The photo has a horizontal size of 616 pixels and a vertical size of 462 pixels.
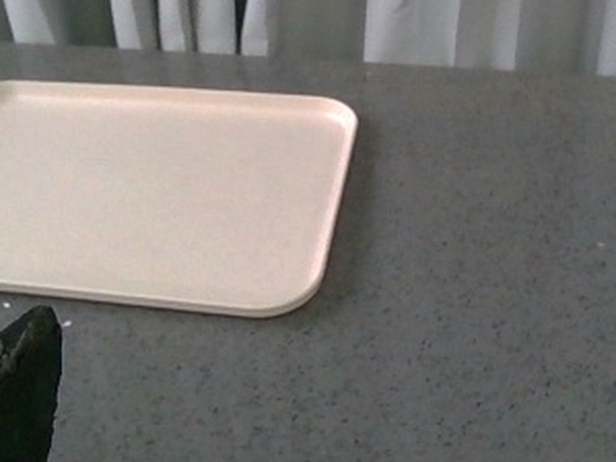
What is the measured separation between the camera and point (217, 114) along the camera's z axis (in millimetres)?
613

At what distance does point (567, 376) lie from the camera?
40.7cm

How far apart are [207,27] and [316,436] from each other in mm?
412

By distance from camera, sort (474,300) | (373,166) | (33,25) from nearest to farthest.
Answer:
1. (474,300)
2. (373,166)
3. (33,25)

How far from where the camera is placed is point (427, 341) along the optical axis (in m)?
0.428

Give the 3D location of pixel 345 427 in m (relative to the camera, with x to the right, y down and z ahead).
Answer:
(0.017, 0.090, 0.389)

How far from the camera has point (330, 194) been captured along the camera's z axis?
524 millimetres

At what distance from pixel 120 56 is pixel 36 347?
0.641 meters

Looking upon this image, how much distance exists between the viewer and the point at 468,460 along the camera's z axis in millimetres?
372

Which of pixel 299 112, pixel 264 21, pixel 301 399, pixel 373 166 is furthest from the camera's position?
pixel 264 21

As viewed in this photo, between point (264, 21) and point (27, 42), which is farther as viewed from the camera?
point (27, 42)

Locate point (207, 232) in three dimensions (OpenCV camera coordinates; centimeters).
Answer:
(-6.1, 0.0, 50.4)

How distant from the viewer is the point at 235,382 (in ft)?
1.353

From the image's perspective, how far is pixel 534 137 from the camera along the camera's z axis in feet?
1.899

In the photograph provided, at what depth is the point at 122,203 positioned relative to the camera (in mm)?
531

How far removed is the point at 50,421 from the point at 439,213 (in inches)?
16.89

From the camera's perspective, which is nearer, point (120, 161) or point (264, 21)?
point (120, 161)

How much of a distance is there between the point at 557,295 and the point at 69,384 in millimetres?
259

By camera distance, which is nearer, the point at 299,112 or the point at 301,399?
the point at 301,399

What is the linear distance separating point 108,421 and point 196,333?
0.216ft

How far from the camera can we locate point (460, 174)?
544 mm

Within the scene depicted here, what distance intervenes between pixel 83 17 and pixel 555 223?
18.33 inches

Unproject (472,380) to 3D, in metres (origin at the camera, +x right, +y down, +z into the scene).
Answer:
(0.081, 0.073, 0.408)
